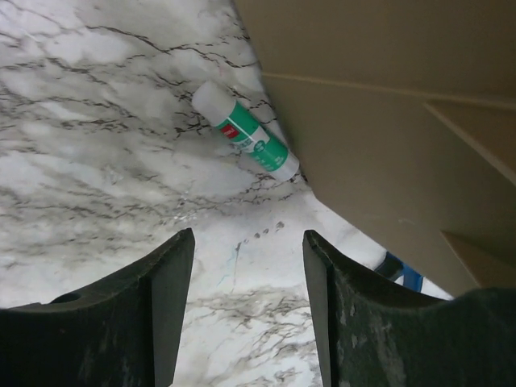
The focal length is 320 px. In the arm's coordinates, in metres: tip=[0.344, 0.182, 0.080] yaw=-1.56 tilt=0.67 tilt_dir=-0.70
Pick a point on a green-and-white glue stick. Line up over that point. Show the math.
Green-and-white glue stick: at (224, 113)
Where the gripper would land: (206, 194)
Error right in the image ≈ 0.008 m
Error up in the image ≈ 0.053 m
Image right, in the arm's axes = (cos(yaw), sin(yaw)) = (cos(-1.56), sin(-1.56)) = (0.011, -1.000)
Image up, in the arm's axes = (-sin(yaw), cos(yaw)) = (1.000, 0.011)
Move = error right · image right + error up · image up = 0.008 · (0.011, -1.000) + 0.053 · (1.000, 0.011) = (0.053, -0.007) m
New position = tip + move = (0.344, 0.182) + (0.053, -0.007) = (0.397, 0.175) m
Length of the move = √(0.053² + (-0.007)²) = 0.053 m
Lined up before the move (within 0.02 m)? 0.053 ≥ 0.02, so no
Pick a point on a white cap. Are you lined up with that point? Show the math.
White cap: at (212, 101)
Where the gripper would land: (206, 194)
Error right in the image ≈ 0.003 m
Error up in the image ≈ 0.059 m
Image right, in the arm's axes = (cos(yaw), sin(yaw)) = (cos(-1.56), sin(-1.56)) = (0.011, -1.000)
Image up, in the arm's axes = (-sin(yaw), cos(yaw)) = (1.000, 0.011)
Move = error right · image right + error up · image up = 0.003 · (0.011, -1.000) + 0.059 · (1.000, 0.011) = (0.059, -0.002) m
New position = tip + move = (0.344, 0.182) + (0.059, -0.002) = (0.403, 0.180) m
Length of the move = √(0.059² + (-0.002)²) = 0.059 m
Lined up (within 0.02 m)? 0.059 ≥ 0.02, so no
